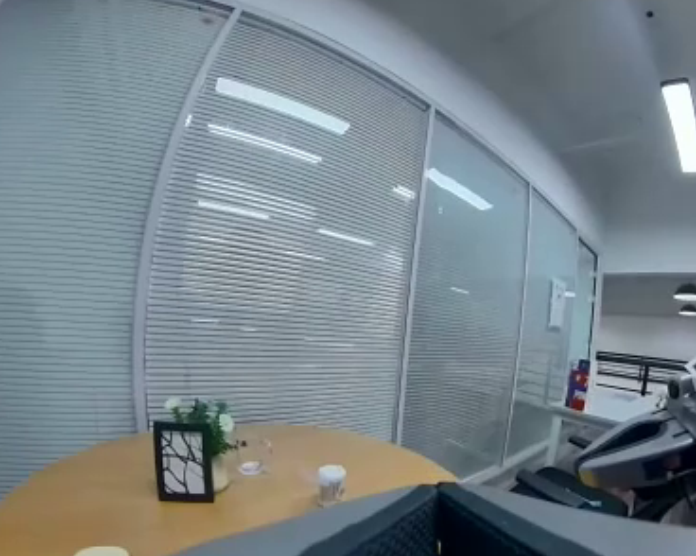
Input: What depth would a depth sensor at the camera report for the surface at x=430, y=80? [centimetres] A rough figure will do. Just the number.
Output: 161
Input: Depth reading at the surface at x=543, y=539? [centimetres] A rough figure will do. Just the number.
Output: 4
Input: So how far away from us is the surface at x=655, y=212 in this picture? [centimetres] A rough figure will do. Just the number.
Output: 230
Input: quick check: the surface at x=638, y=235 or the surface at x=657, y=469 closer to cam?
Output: surface at x=657, y=469
